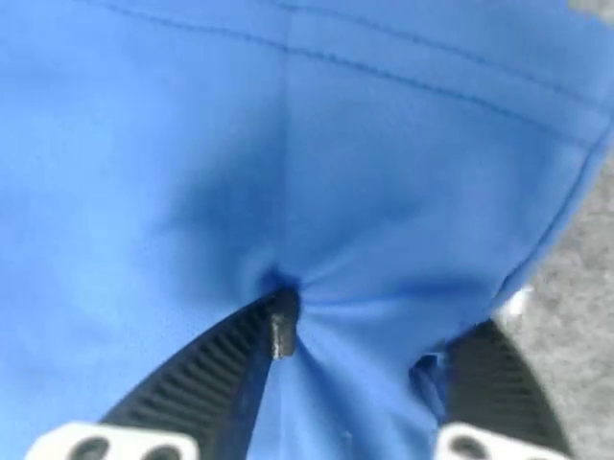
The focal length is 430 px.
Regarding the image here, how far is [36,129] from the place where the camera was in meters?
0.10

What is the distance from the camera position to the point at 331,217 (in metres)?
0.10

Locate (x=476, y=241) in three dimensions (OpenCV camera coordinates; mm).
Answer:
(38, 2, 102)

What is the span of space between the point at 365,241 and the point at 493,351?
0.04 m

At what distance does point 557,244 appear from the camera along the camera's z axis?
4.17 inches

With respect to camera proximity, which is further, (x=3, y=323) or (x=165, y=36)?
(x=3, y=323)

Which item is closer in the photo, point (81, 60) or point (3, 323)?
point (81, 60)

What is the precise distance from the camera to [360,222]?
103 millimetres

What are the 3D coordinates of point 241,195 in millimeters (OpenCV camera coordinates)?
(-18, -8, 103)

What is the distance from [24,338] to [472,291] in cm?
11.9

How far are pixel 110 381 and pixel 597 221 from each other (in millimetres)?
133

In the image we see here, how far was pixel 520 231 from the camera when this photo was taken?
0.330ft

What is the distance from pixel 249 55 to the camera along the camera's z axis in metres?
0.09

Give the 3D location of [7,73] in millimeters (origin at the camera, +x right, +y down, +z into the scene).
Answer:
(-68, -35, 95)

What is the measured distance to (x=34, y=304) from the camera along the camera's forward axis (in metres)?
0.11

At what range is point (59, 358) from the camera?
11.9cm

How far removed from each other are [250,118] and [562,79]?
66 mm

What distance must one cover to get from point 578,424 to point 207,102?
138 mm

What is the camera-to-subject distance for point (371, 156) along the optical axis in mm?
98

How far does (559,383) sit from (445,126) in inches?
3.27
